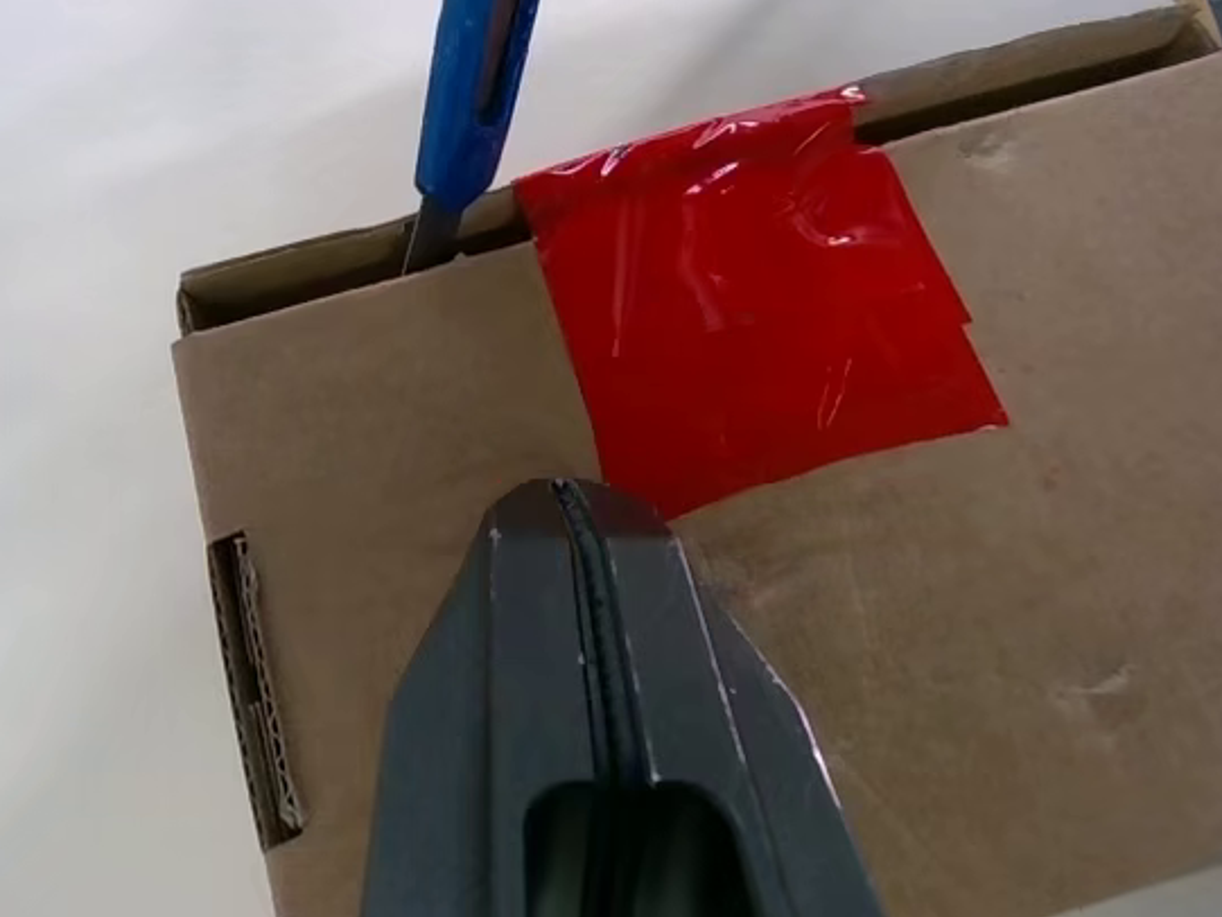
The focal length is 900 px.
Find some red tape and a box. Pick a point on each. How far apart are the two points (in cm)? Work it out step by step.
Red tape: pixel (760, 306), depth ≈ 10.4 cm
Box: pixel (985, 606), depth ≈ 9.4 cm
Difference across the image ≈ 4.0 cm
Depth difference = 10.4 - 9.4 = 1.0 cm
Distance = sqrt(difference across the image^2 + depth difference^2) = sqrt(4.0^2 + 1.0^2) = 4.1 cm
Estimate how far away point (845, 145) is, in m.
0.11
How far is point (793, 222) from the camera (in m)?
0.11
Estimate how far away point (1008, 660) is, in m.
0.09
